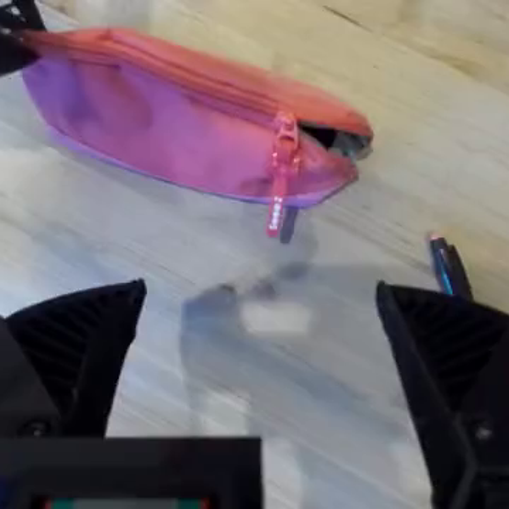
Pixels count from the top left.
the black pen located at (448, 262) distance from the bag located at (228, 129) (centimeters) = 17.4
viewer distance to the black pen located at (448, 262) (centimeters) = 35.0
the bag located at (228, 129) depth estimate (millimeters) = 299
